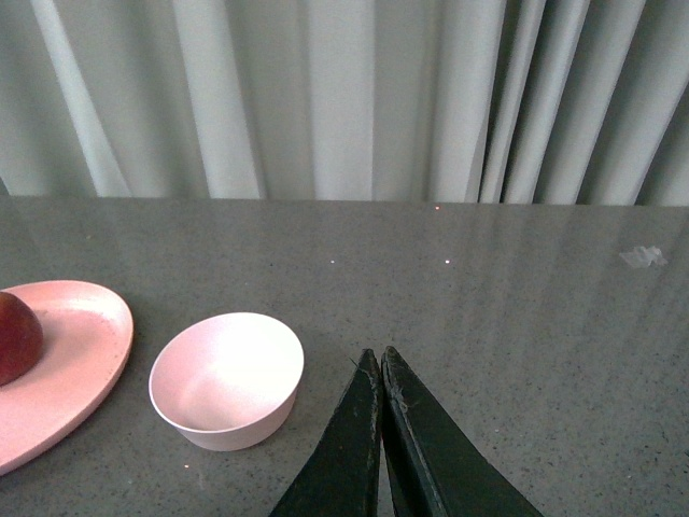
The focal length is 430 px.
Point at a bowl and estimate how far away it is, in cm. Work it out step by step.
Location: (223, 381)
Endpoints: (182, 434), (277, 320)
Span in pixels = √((277 - 182)² + (434 - 320)²) = 148 px
True span ≈ 12.1 cm
Distance from the camera = focal length × true span / span in pixels = 430 × 12.1 / 148 = 35.2 cm
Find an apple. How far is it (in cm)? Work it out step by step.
Location: (19, 325)
Endpoints: (21, 301), (21, 375)
Span in pixels = 375 - 301 = 74 px
True span ≈ 6.6 cm
Distance from the camera = focal length × true span / span in pixels = 430 × 6.6 / 74 = 38.4 cm
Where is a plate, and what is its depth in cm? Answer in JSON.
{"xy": [87, 323], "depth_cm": 44.2}
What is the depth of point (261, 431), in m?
0.317
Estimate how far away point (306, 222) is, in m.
0.633
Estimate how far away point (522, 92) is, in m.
0.560
